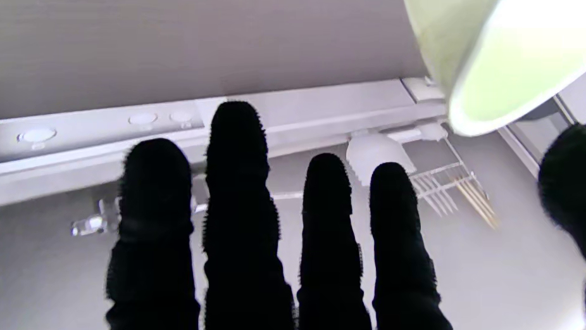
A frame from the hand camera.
Input: How far back from the lens is the spot at (91, 216)?
[a] 0.348 metres [b] 0.180 metres
Output: a
Input: Could you estimate how far the spot at (109, 162) is from the camera?
[a] 0.374 metres [b] 0.240 metres [c] 0.099 metres [d] 0.154 metres
Output: a
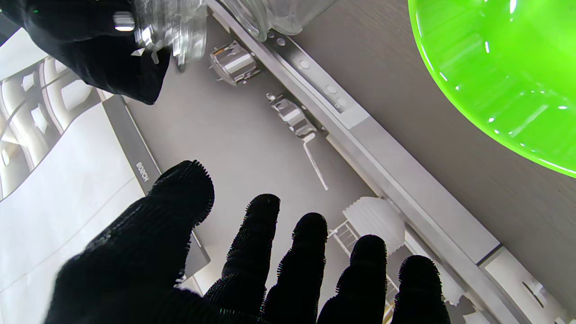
Input: How far back from the lens is the spot at (543, 304)?
[a] 1.225 metres [b] 0.369 metres [c] 0.672 metres
Output: b
Input: Could you estimate how far the spot at (266, 92) is from the camera?
[a] 1.223 metres [b] 0.575 metres
Output: b
